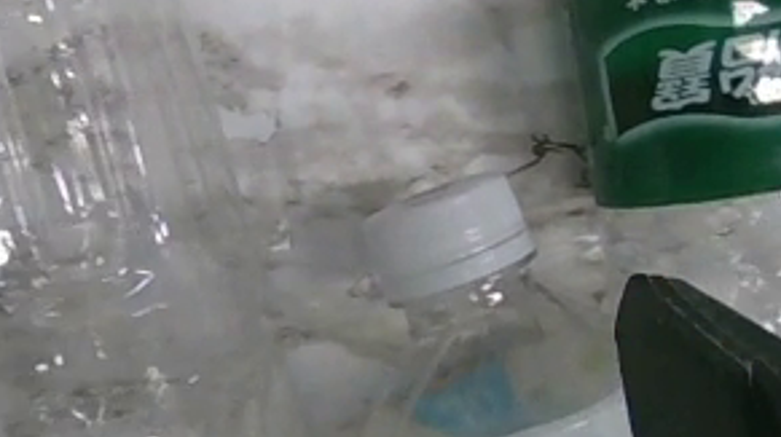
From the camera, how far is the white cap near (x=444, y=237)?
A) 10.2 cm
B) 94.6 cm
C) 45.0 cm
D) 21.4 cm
D
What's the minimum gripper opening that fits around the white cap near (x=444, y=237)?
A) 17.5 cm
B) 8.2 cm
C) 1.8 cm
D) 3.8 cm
C
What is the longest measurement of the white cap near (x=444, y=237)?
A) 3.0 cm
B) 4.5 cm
A
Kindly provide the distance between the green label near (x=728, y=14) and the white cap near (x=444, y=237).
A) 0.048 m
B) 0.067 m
B
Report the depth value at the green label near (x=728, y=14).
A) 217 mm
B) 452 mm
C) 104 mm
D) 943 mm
A
